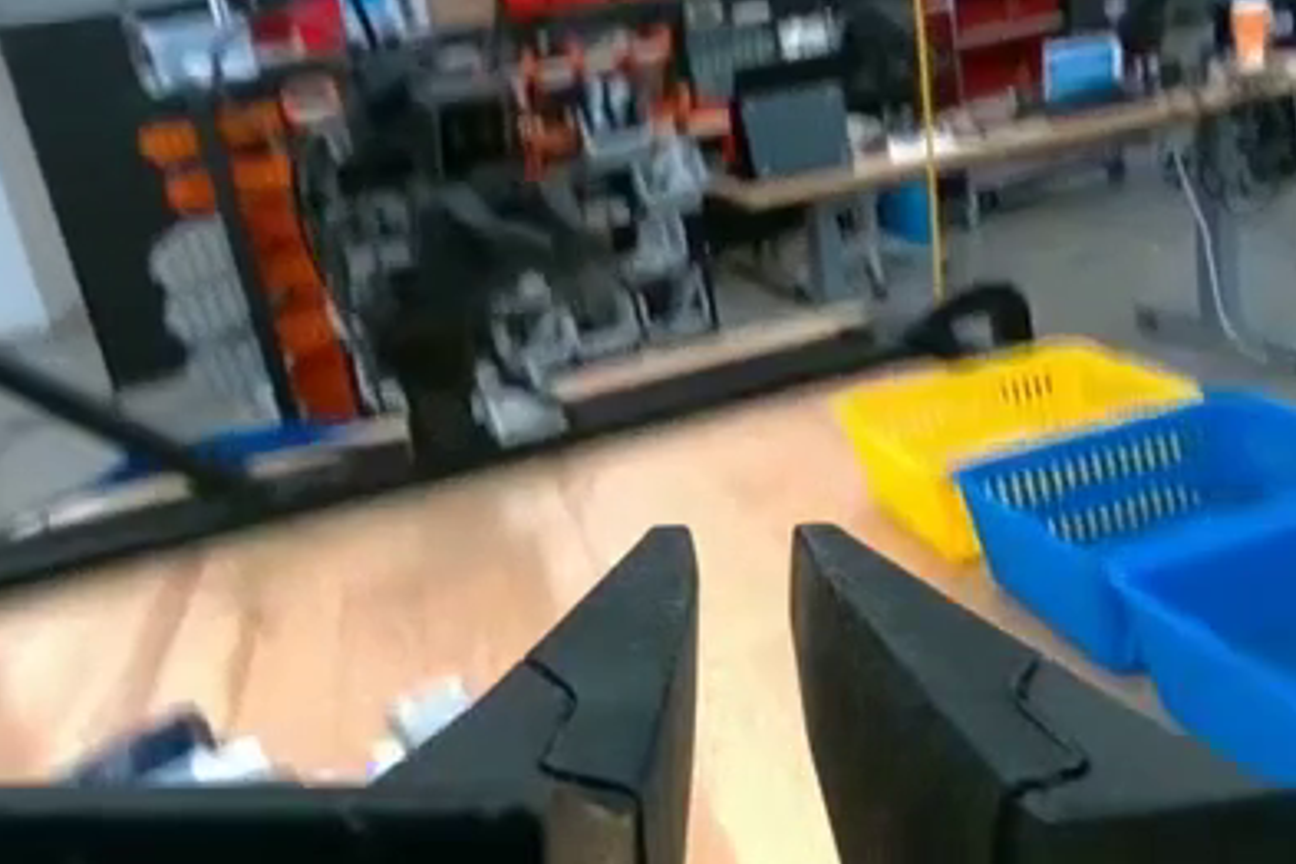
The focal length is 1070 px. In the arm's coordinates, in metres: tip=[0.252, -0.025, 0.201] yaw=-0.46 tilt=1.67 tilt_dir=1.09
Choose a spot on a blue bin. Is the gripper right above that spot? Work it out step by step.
Blue bin: pixel (1080, 499)
Where the gripper would land: below the picture
Gap right in the picture: about 0.165 m
Gap up in the picture: about 0.366 m
Picture right, in the arm's axes = (cos(yaw), sin(yaw)) = (cos(-0.46), sin(-0.46)) = (0.896, -0.444)
Picture up, in the arm's axes = (-sin(yaw), cos(yaw)) = (0.444, 0.896)
Move = gap right * picture right + gap up * picture up = 0.165 * (0.896, -0.444) + 0.366 * (0.444, 0.896) = (0.310, 0.255) m
Goal = tip + move = (0.252, -0.025) + (0.310, 0.255) = (0.562, 0.230) m
Distance to move = sqrt(0.310^2 + 0.255^2) = 0.401 m
Lined up (within 0.02 m)? 0.401 >= 0.02, so no
